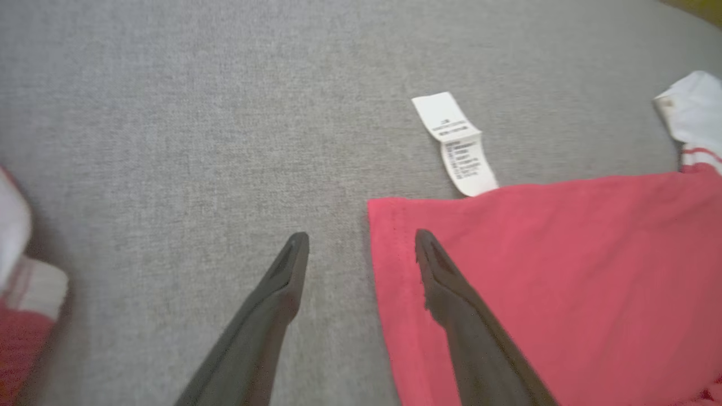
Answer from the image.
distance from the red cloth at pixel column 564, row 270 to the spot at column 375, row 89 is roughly 142 mm
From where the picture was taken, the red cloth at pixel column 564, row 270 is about 146 mm away.
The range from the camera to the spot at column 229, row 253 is 115 mm.
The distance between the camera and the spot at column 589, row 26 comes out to 221 mm.
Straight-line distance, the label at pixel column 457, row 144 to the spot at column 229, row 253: 128 mm.
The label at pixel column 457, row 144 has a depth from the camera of 153 mm.
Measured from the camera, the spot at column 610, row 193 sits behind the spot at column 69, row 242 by 63 mm.
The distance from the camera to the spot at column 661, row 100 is 218 mm.
